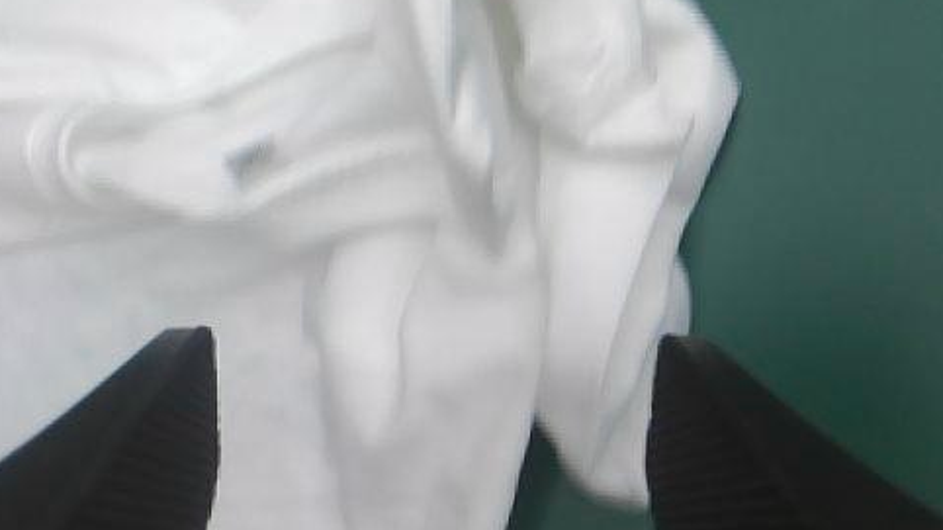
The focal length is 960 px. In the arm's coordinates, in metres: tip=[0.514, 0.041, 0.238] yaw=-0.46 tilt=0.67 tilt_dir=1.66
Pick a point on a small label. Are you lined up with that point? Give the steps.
Small label: at (251, 159)
Spot straight below the gripper: (620, 373)
Gap right in the image ≈ -0.116 m
Gap up in the image ≈ 0.061 m
Image right, in the arm's axes = (cos(yaw), sin(yaw)) = (cos(-0.46), sin(-0.46)) = (0.896, -0.444)
Image up, in the arm's axes = (-sin(yaw), cos(yaw)) = (0.444, 0.896)
Move = gap right × image right + gap up × image up = -0.116 × (0.896, -0.444) + 0.061 × (0.444, 0.896) = (-0.077, 0.106) m
Target = tip + move = (0.514, 0.041) + (-0.077, 0.106) = (0.437, 0.147) m
Length of the move = √((-0.077)² + 0.106²) = 0.131 m
Lined up (within 0.02 m)? 0.131 ≥ 0.02, so no
